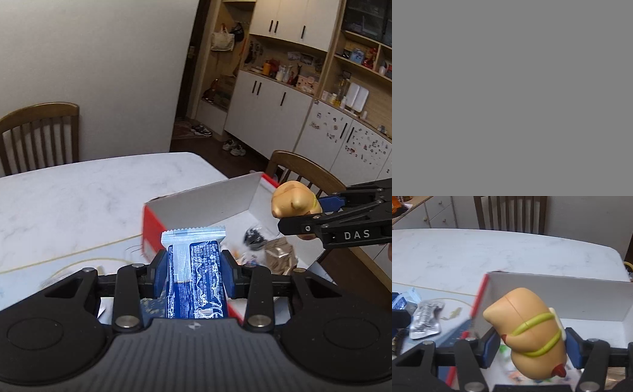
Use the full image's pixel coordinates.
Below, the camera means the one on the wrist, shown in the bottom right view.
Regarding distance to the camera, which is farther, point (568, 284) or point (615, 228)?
point (615, 228)

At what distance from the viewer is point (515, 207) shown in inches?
45.12

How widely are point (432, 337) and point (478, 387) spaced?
35.9 centimetres

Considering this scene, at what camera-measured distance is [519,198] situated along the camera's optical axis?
1114mm

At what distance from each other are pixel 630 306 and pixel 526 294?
0.289 m

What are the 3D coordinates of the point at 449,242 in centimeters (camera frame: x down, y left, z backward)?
(-17.3, 21.6, -62.3)

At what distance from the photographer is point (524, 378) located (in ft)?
0.828

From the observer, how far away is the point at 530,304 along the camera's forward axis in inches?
4.90

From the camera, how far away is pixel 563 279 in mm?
315

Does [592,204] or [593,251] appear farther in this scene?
[592,204]

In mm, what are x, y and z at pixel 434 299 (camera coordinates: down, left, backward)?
(13, 191, -449)

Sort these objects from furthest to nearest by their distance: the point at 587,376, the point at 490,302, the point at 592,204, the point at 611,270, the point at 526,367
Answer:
1. the point at 592,204
2. the point at 611,270
3. the point at 490,302
4. the point at 526,367
5. the point at 587,376

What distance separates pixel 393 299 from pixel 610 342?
0.361 meters

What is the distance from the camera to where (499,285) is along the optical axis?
0.346 m

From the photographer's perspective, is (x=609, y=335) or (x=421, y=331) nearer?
(x=609, y=335)

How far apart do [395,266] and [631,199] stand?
1.267 meters

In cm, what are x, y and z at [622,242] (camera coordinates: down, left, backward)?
(-35.2, -75.3, -115.7)

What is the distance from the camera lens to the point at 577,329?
1.182ft

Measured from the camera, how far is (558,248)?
1.826 ft

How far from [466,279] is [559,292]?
0.253 metres

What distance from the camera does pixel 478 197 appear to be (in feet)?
3.468

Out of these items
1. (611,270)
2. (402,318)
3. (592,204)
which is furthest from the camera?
(592,204)

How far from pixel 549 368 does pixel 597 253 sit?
19.50 inches
